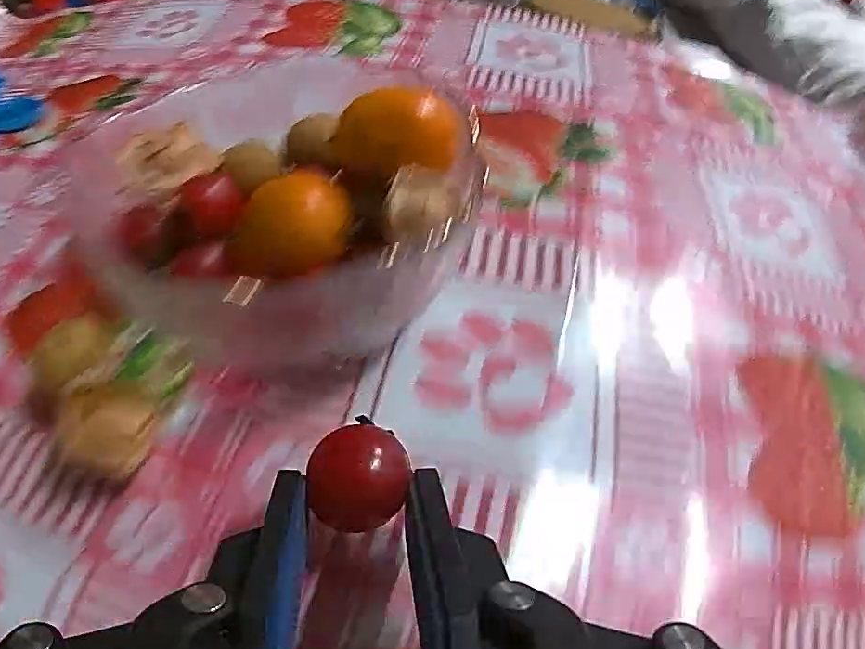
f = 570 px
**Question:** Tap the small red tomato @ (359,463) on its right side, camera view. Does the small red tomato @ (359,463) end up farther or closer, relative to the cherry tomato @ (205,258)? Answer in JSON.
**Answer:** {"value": "closer"}

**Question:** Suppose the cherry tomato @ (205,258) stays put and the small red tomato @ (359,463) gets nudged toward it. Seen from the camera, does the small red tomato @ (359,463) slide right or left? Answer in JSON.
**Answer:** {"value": "left"}

